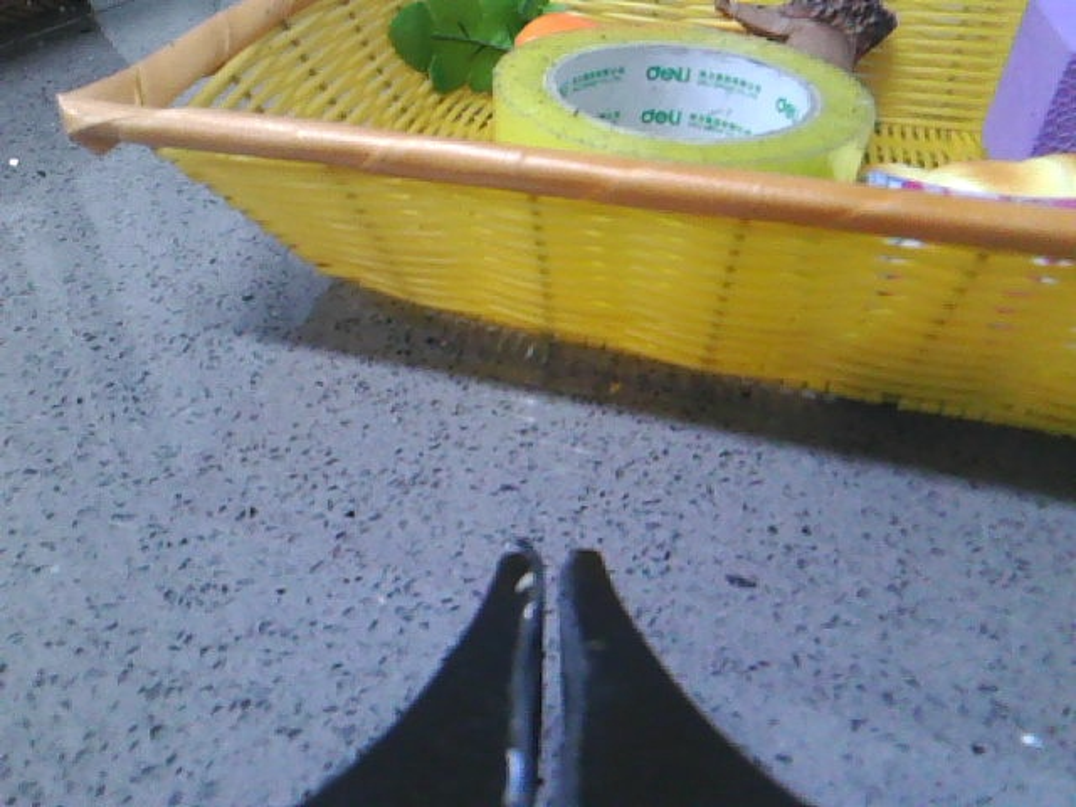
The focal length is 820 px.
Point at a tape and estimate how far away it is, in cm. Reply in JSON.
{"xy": [629, 91], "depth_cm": 28.8}
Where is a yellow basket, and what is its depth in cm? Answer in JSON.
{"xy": [917, 301], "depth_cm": 17.5}
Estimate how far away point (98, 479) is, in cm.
19.1
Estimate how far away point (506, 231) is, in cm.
19.6
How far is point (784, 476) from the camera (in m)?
0.202
